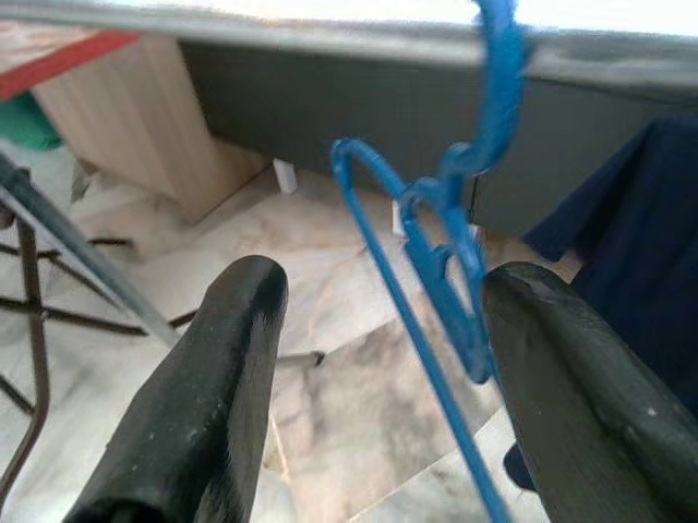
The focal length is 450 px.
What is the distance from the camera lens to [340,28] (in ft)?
0.366

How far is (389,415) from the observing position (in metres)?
0.890

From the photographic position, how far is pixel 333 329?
1033 millimetres

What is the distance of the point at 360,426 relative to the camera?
2.883ft

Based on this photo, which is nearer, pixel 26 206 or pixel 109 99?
pixel 26 206

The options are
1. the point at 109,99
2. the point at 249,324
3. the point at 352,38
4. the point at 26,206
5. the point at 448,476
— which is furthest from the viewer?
the point at 109,99

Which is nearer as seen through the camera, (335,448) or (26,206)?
(26,206)

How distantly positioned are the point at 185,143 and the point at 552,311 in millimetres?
1251

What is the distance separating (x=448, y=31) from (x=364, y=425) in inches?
34.14

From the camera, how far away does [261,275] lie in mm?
93

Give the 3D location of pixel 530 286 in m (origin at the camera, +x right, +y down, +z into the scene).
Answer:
(0.035, 0.005, 0.087)

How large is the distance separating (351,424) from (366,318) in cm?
25.2

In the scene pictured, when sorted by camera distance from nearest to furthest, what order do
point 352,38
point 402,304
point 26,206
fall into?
point 352,38 < point 402,304 < point 26,206

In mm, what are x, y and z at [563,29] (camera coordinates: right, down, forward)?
(42, -47, 89)

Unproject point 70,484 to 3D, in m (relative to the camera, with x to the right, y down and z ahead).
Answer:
(-0.541, 0.425, 0.840)

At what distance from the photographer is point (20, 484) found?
0.845m

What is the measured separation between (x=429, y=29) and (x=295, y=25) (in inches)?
1.47

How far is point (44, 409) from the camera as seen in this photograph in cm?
78.1

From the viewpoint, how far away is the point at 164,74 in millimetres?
1056

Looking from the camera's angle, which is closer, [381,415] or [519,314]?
[519,314]

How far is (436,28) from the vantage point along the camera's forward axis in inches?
3.95

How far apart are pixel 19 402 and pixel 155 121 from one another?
680 millimetres
